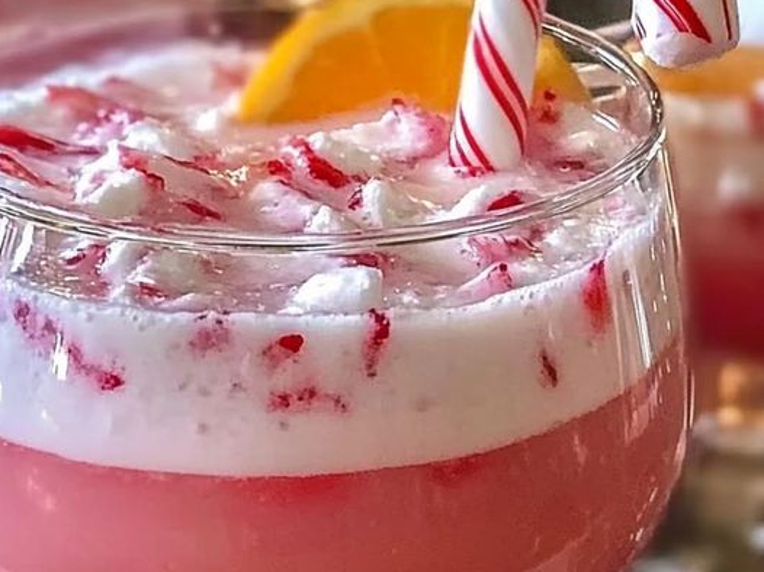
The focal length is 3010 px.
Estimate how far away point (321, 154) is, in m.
0.39
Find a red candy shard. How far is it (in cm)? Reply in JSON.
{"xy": [29, 140], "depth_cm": 40.0}
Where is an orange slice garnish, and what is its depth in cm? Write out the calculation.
Position in the image: (381, 54)
Endpoints: (253, 74), (555, 42)
Size in the image = √((555 - 253)² + (74 - 42)²) = 304 px
True size ≈ 4.2 cm
Distance from the camera = focal length × true size / size in the image = 3010 × 4.2 / 304 = 41.6 cm
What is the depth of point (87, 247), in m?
0.37
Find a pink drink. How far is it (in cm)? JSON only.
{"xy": [270, 405], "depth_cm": 36.4}
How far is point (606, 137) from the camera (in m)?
0.40
